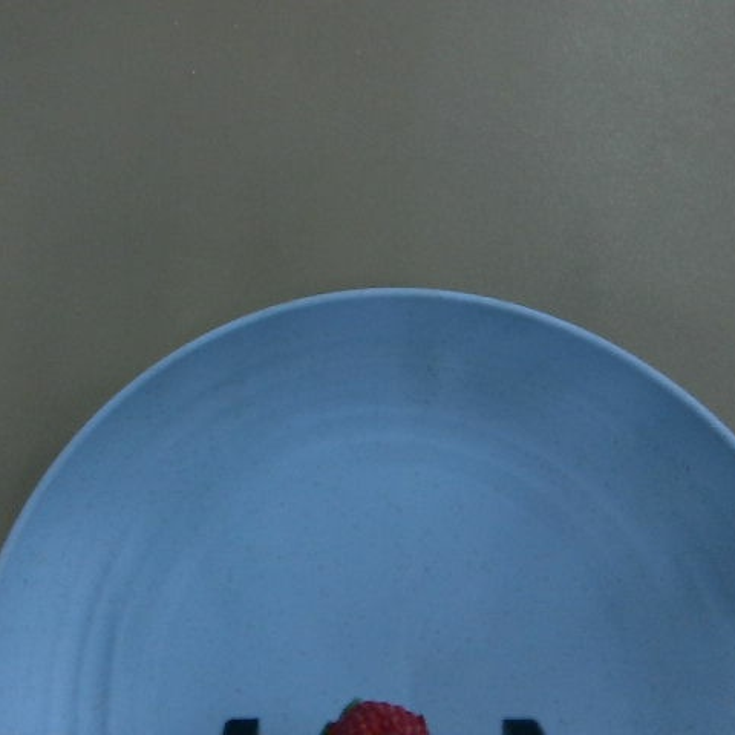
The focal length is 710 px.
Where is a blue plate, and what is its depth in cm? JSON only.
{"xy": [431, 501], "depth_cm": 20.8}
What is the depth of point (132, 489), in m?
0.207
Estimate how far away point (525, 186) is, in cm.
23.2
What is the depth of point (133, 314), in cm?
23.9
